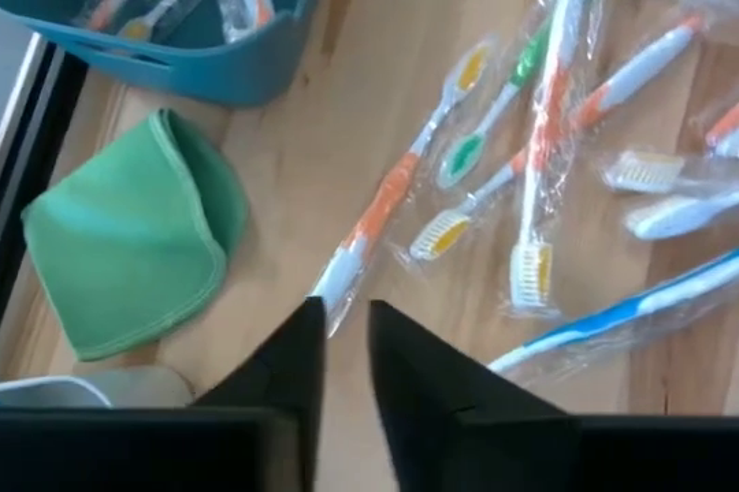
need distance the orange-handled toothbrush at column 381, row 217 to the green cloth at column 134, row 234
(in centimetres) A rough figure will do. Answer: ~13cm
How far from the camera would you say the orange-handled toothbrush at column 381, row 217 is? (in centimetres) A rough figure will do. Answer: ~23cm
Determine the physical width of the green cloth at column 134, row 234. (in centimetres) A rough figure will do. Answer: ~12cm
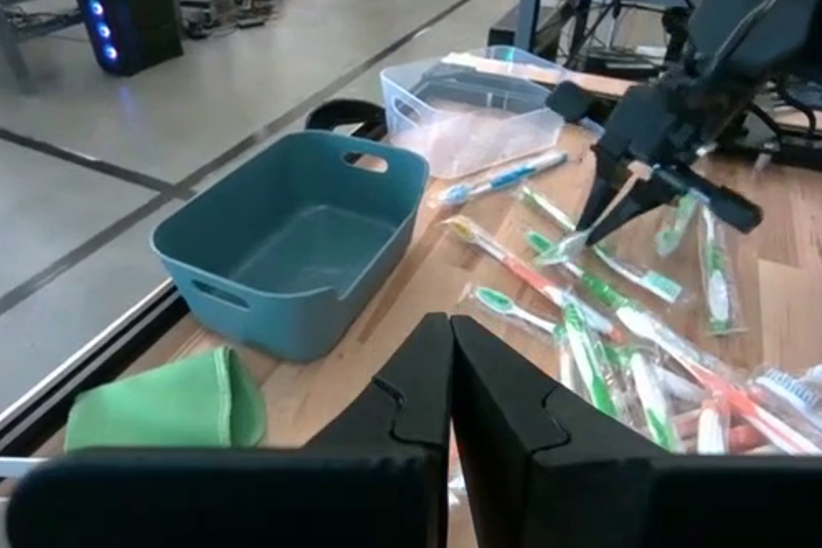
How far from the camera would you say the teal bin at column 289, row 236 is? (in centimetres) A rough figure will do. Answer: ~49cm
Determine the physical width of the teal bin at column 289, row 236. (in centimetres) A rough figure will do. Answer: ~22cm
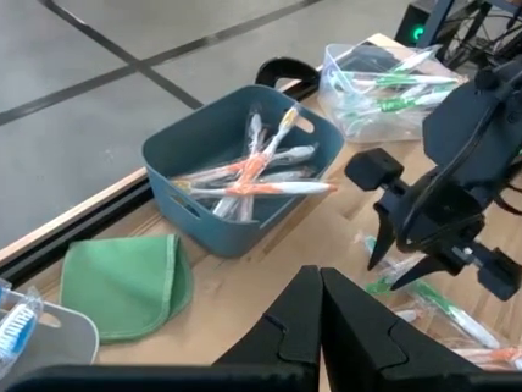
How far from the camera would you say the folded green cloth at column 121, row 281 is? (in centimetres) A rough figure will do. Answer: ~36cm
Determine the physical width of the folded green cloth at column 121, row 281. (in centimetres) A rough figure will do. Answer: ~11cm
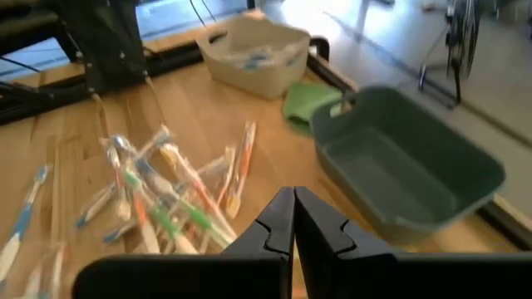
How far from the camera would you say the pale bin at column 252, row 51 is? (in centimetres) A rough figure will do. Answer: ~55cm
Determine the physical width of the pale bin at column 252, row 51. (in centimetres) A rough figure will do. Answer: ~22cm
